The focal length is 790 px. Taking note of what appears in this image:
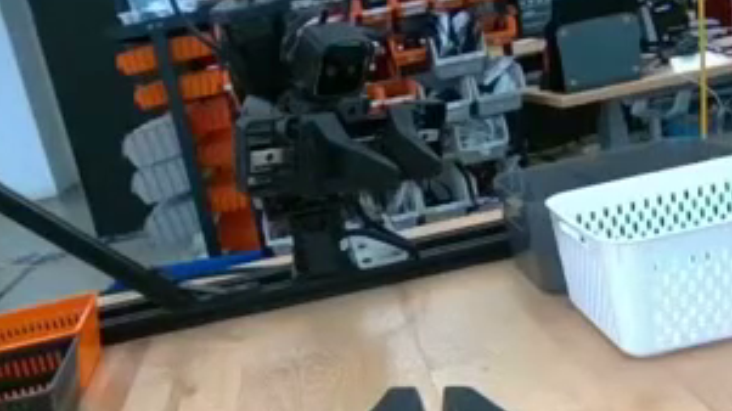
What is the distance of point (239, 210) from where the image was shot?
2733mm

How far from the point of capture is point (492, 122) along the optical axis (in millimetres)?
2335

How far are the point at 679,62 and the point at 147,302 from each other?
6.691 feet

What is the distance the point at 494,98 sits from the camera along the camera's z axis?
2305 mm

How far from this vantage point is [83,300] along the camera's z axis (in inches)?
28.36

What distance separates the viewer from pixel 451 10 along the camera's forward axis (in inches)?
91.29

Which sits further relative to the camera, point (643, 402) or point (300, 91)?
point (300, 91)

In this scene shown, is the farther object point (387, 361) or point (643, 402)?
point (387, 361)

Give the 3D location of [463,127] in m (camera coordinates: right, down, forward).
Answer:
(0.283, -0.222, 2.337)

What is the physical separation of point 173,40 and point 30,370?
2170 millimetres

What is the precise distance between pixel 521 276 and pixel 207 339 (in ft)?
0.960

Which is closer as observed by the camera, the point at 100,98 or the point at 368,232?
the point at 368,232

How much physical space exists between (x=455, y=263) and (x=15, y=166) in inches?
201.21

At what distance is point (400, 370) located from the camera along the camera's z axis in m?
0.565

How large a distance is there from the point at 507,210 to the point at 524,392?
0.267 meters

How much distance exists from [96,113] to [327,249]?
438.6cm

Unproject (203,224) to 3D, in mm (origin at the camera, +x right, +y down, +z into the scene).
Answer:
(-582, 75, 2785)

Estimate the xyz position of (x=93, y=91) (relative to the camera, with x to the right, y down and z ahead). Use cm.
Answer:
(-164.8, -67.9, 477.2)

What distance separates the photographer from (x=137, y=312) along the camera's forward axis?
2.512 feet

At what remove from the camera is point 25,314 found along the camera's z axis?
710mm

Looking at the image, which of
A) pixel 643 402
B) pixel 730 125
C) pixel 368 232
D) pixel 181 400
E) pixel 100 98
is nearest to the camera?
pixel 643 402

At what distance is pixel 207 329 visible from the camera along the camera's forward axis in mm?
737

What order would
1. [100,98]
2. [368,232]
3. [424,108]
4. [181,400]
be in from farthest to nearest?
1. [100,98]
2. [368,232]
3. [424,108]
4. [181,400]
